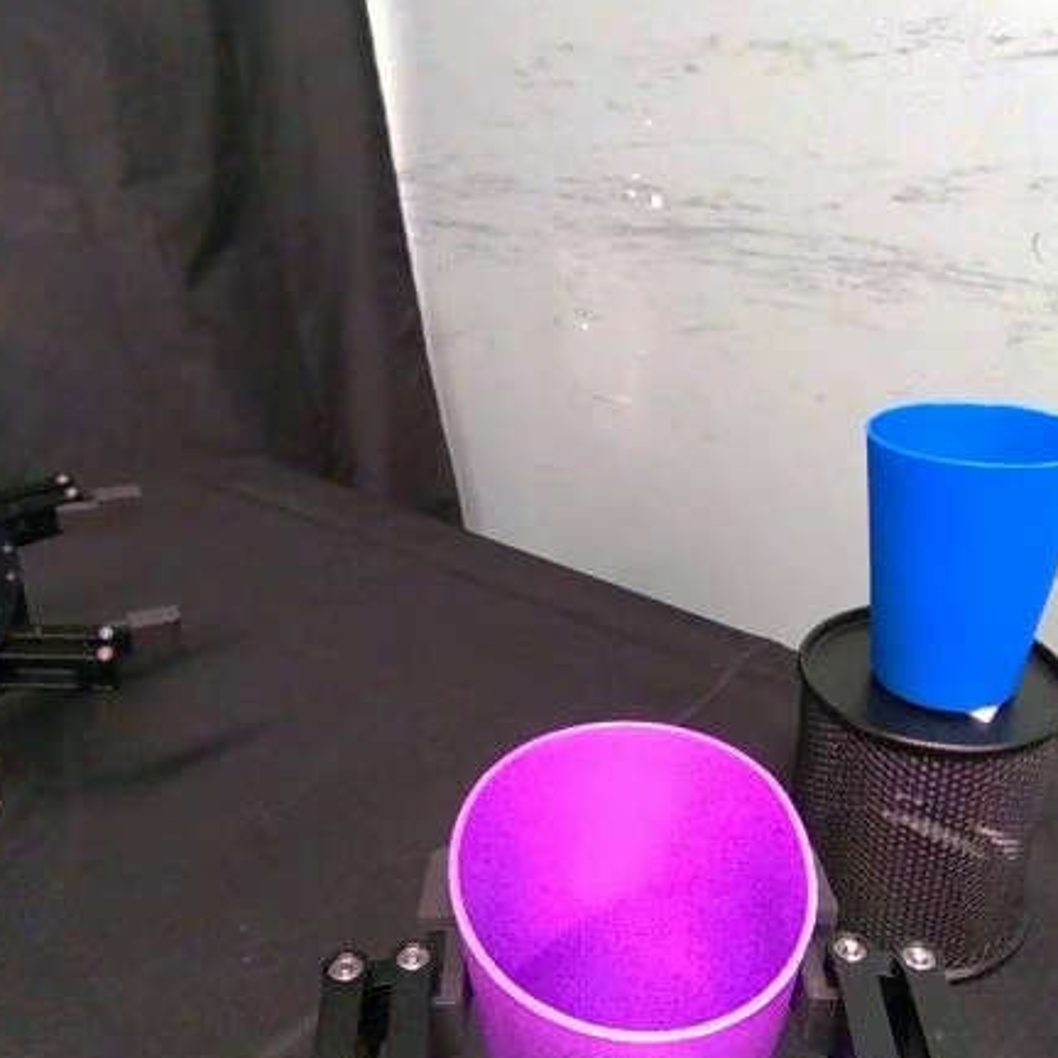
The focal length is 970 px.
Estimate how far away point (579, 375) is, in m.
0.929
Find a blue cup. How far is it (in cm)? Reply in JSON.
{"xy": [975, 481], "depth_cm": 25.3}
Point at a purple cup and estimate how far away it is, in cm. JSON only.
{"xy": [633, 865], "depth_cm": 16.6}
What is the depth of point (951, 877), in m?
0.298
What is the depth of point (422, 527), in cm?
66.7
